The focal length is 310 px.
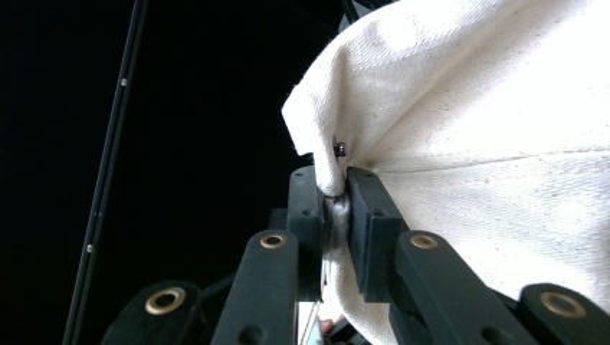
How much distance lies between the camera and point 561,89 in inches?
5.14

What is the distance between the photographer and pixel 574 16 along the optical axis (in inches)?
4.85

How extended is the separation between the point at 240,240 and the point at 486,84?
121.9 cm

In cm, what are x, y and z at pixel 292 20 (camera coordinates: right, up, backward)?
(-5.2, 67.6, -139.1)

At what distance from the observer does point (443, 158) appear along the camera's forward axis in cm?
15.0

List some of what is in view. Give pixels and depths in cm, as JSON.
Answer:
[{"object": "cream fabric", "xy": [489, 144], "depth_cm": 14.2}]

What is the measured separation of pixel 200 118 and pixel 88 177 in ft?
1.338

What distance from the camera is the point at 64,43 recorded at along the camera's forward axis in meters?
0.920

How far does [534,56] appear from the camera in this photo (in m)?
0.132

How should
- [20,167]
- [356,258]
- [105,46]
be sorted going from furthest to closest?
[105,46] > [20,167] > [356,258]

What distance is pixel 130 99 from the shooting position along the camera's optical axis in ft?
3.356

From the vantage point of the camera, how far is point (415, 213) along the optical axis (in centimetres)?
16.1

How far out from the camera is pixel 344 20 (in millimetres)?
1622

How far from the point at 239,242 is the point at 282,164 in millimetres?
372

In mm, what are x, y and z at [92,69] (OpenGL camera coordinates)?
(-656, 318, -962)

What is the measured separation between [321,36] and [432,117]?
1483mm

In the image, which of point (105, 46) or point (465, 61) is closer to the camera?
point (465, 61)

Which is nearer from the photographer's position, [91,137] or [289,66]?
[91,137]
